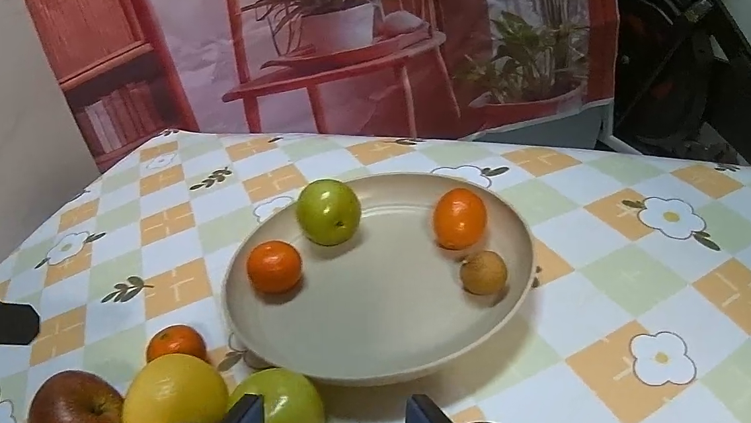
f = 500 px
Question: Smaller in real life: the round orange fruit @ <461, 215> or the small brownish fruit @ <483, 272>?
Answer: small brownish fruit

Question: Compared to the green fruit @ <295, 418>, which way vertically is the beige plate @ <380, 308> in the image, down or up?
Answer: up

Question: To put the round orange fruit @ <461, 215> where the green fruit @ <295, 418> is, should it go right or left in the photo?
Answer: left

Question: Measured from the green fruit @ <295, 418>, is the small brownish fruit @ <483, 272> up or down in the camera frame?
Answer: up

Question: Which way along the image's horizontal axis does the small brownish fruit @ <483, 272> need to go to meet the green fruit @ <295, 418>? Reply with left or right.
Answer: left

